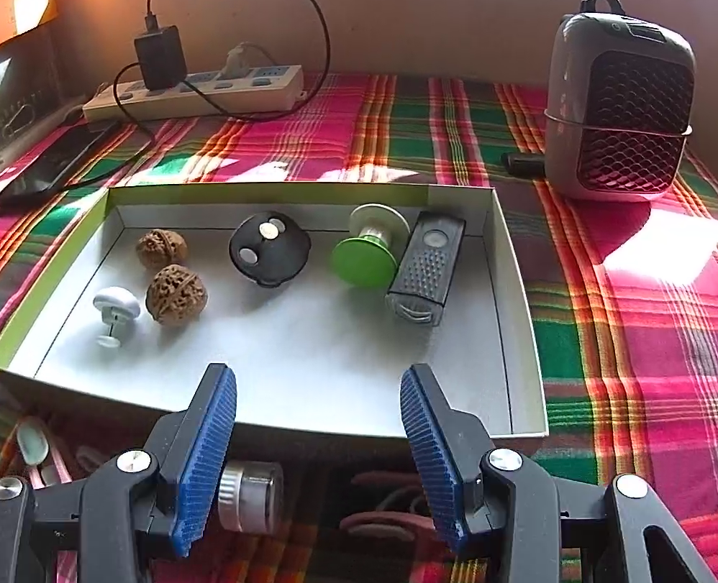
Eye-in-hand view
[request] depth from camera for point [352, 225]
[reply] 23.5 centimeters
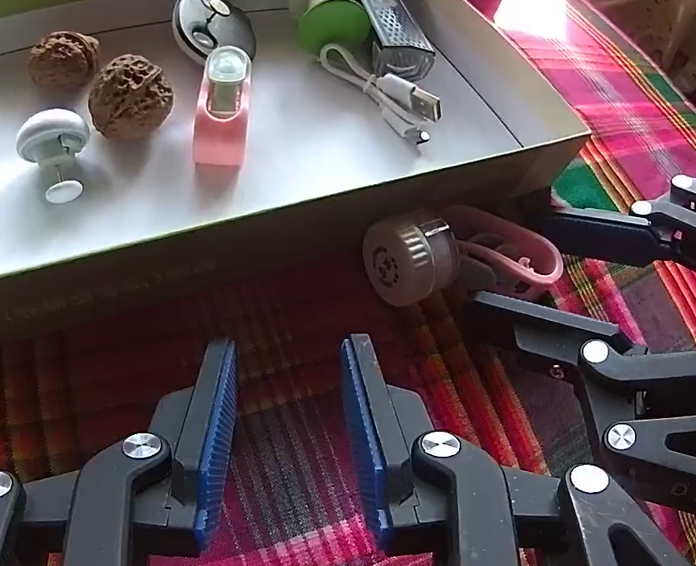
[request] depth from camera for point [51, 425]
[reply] 11.2 centimeters
